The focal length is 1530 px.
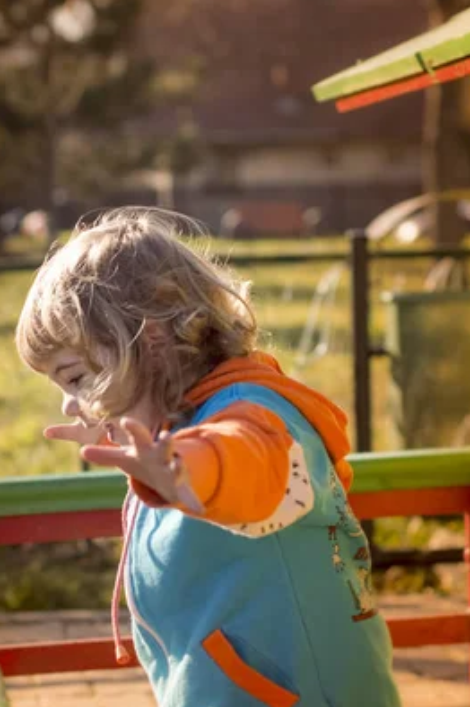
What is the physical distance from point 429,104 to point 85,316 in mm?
14223

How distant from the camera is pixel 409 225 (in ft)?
94.6

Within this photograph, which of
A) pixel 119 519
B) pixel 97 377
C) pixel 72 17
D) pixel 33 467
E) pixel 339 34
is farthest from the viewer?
pixel 339 34

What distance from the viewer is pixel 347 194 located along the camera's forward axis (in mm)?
45450

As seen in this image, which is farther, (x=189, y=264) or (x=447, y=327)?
(x=447, y=327)

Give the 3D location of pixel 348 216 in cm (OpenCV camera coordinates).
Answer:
(335, -404, 4511)

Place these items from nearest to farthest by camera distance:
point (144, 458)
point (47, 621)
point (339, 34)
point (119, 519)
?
point (144, 458)
point (119, 519)
point (47, 621)
point (339, 34)

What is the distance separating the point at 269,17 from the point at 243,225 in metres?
10.5

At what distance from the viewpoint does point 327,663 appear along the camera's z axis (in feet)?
6.50

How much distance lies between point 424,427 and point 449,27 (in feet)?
10.8

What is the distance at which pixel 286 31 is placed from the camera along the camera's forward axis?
1944 inches

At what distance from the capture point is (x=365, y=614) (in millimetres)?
2052

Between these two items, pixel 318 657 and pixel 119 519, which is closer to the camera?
pixel 318 657

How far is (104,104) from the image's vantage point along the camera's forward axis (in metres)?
32.5

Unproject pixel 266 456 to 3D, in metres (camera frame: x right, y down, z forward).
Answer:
(0.04, 0.12, 1.79)

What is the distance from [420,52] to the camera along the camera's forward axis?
10.5 feet

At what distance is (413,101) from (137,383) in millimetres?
45881

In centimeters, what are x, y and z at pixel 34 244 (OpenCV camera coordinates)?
(-438, -238, 3341)

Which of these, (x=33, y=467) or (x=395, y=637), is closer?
(x=395, y=637)

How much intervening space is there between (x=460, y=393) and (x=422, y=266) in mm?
7197

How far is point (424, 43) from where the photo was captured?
10.8 feet

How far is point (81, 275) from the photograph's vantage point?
6.41ft

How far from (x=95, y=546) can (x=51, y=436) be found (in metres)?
4.85
